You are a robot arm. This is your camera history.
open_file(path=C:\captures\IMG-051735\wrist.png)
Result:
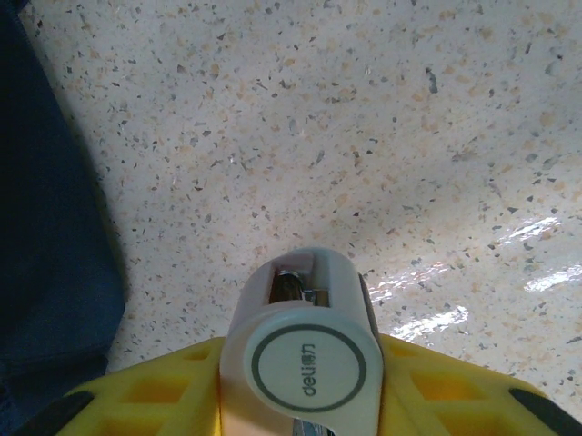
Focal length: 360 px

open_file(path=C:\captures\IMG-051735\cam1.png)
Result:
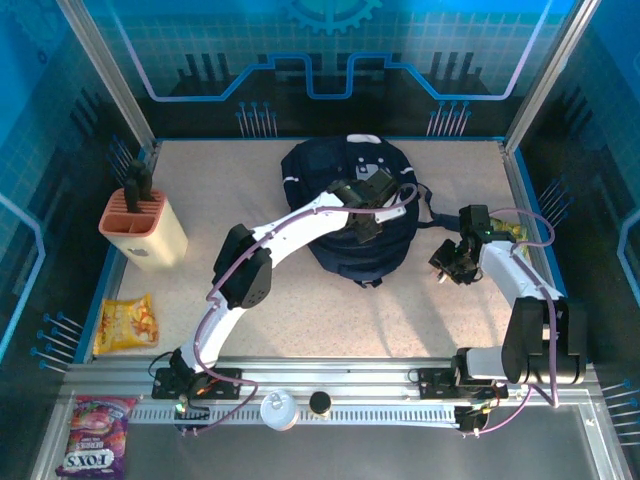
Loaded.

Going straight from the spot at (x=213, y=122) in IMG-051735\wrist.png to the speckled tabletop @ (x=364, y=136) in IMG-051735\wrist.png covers six centimetres.
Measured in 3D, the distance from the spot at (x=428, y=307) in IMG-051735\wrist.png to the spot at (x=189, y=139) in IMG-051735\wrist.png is eleven centimetres.
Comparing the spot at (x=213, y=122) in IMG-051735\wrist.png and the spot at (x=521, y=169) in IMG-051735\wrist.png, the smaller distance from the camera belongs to the spot at (x=521, y=169) in IMG-051735\wrist.png.
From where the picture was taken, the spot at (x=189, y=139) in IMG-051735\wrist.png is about fourteen centimetres away.
